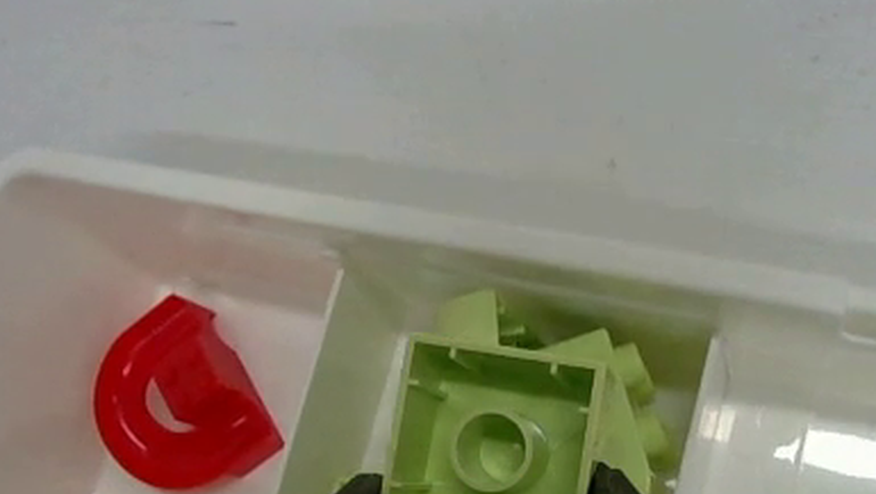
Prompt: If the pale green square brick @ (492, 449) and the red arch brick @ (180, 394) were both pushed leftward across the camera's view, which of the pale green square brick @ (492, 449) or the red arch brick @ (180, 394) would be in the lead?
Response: the red arch brick

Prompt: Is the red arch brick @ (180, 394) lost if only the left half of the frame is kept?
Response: no

